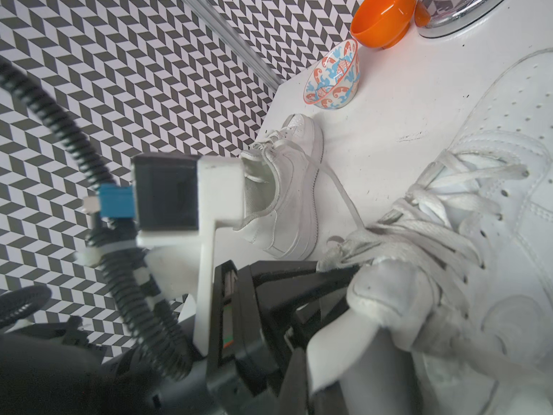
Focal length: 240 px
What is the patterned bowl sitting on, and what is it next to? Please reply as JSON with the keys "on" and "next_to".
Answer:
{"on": "white surface", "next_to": "orange bowl"}
Estimate depth: the surface at 427,191. Tell me briefly.
Answer:
I'd say 12.5 centimeters.
Need depth of the point located at 331,349 from the camera. Tell me briefly.
Answer:
Its depth is about 8.2 centimeters.
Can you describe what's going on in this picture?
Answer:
A dark robotic gripper with a ribbed black cable reaches over a white surface, close to a pair of white lace-up sneakers. Some bowls and a shiny metallic object sit toward the top edge. A black, grey and white geometric pattern fills the background on the left.
Need the farther of the surface at 82,8 and the surface at 517,130 from the camera. Tell me briefly.
Answer:
My answer is the surface at 82,8.
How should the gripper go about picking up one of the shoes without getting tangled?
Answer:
Grip the shoe firmly by its heel or collar, keeping the jaws clear of the loose laces.
Please report the distance between the lens and the surface at 374,177. Tell me briefly.
Answer:
Looks like 30.5 centimeters.
